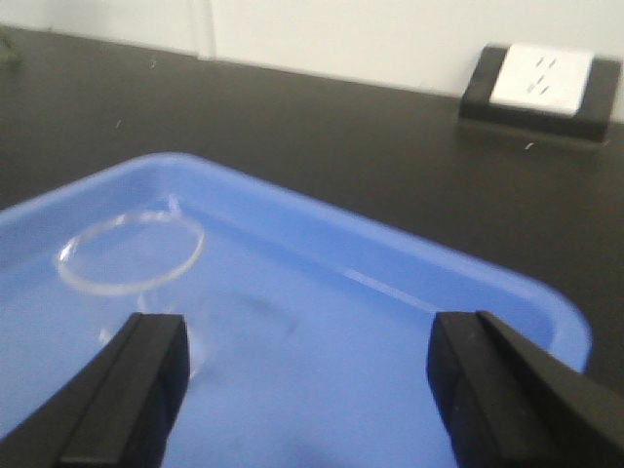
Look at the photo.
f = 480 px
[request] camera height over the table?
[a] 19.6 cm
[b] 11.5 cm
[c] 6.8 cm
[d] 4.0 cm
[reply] a
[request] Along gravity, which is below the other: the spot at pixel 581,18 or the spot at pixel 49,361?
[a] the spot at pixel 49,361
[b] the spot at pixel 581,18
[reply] a
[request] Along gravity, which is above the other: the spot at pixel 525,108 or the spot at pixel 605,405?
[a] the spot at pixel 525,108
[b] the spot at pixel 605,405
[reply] b
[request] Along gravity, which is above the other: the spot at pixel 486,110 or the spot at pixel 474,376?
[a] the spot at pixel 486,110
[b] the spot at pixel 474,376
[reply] b
